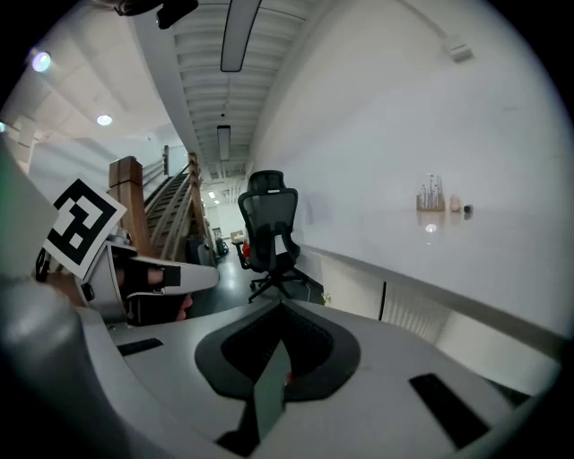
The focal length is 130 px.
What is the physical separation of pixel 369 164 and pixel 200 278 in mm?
784

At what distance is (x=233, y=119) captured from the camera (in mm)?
1900

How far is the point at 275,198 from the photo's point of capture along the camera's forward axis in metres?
1.052

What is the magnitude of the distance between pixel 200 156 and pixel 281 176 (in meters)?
2.764

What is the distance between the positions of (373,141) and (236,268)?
8.229 feet

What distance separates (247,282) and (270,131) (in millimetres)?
2115

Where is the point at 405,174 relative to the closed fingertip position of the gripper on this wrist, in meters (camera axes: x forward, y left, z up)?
(0.321, -0.507, 0.291)

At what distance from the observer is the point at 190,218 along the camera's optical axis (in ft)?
6.785

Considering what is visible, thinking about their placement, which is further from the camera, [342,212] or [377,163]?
[342,212]

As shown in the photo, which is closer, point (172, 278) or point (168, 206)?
point (172, 278)

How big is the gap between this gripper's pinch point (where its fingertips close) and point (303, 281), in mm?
1429

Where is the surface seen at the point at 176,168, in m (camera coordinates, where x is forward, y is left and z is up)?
(3.436, 3.522, 2.022)

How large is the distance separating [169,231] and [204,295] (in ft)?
2.894

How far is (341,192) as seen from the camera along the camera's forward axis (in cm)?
79.9

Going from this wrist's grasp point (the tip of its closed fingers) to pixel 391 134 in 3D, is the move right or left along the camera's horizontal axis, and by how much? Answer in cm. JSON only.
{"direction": "right", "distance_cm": 47.1}

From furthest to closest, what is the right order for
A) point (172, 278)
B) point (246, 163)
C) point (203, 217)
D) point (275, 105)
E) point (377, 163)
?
point (246, 163)
point (203, 217)
point (275, 105)
point (377, 163)
point (172, 278)

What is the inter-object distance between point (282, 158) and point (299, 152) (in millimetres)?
375

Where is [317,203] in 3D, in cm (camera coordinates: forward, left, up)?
(105.1, -25.9, 22.0)

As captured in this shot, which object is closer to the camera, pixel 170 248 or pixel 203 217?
pixel 170 248

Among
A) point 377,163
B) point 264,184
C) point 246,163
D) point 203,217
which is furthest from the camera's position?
point 246,163

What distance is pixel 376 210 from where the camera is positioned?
23.70 inches

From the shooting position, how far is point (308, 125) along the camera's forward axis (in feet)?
3.029

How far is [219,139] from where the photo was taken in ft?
6.271

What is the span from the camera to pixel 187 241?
1.673 meters

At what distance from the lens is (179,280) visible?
0.328 ft

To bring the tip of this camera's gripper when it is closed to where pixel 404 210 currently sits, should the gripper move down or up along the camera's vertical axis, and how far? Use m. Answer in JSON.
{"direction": "up", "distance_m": 0.144}

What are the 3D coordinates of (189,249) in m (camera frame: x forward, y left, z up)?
(1.666, 1.347, -0.256)
